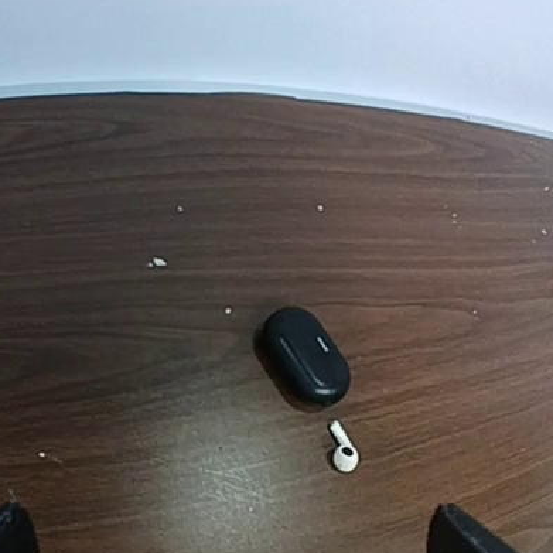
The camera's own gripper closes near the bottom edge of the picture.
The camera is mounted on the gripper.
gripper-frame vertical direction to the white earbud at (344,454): Down.
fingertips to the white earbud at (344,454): 19.6 centimeters.
